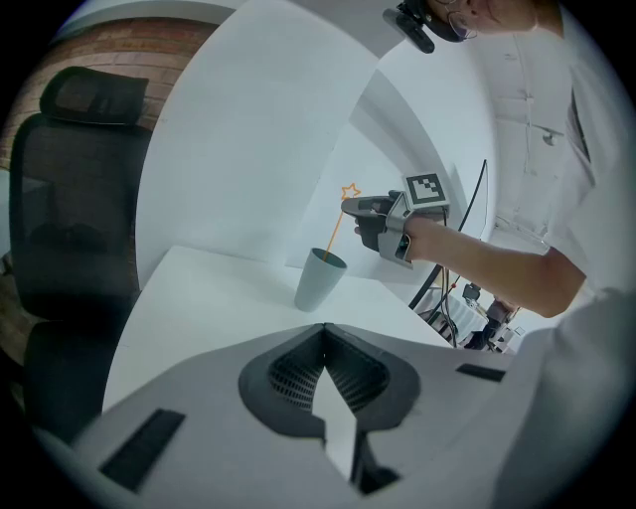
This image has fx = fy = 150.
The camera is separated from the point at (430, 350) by 6.0 centimetres.
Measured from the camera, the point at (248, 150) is 26.9 centimetres away.
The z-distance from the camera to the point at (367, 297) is 49.4 centimetres.
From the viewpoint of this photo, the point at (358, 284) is 56.4 centimetres away.
